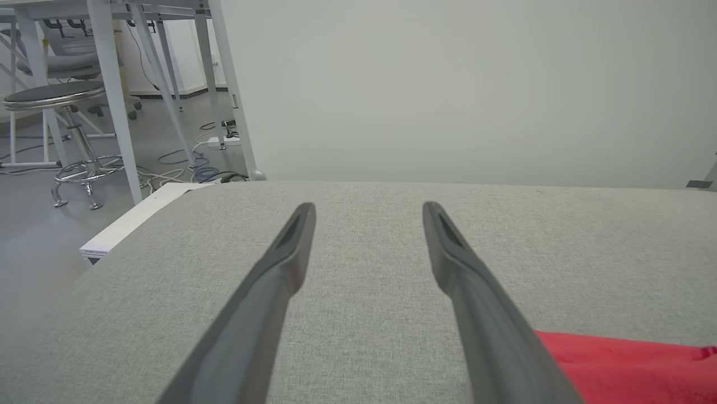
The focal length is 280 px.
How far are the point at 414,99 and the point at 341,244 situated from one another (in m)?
0.427

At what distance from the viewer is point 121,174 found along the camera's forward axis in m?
1.409

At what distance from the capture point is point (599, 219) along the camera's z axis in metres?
0.371

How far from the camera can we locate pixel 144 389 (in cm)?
20.2

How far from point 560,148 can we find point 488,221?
0.430 metres

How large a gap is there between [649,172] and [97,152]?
255.7 centimetres

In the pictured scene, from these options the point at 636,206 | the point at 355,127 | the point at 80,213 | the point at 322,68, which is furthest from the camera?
the point at 80,213

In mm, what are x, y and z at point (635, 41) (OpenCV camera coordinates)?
(544, -292, 498)

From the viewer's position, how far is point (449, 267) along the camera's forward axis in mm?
79

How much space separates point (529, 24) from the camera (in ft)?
1.682

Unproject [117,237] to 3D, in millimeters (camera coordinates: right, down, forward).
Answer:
(-606, 116, 670)

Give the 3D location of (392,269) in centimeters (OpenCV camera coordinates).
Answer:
(3.9, 8.4, 29.6)

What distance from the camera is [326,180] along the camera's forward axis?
2.546 ft

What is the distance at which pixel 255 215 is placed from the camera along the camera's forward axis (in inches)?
15.61

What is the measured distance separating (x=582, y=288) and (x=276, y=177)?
28.36 inches

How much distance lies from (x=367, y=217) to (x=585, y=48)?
55.9cm

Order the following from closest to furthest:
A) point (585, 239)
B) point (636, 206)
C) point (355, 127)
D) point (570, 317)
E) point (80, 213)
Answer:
point (570, 317) → point (585, 239) → point (636, 206) → point (355, 127) → point (80, 213)

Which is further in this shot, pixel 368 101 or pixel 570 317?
pixel 368 101

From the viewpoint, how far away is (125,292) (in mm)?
285

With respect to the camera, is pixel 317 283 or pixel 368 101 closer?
pixel 317 283

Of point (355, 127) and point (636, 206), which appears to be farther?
point (355, 127)

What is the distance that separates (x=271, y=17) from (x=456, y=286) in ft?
2.200

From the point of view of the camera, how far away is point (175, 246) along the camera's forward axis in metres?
0.347
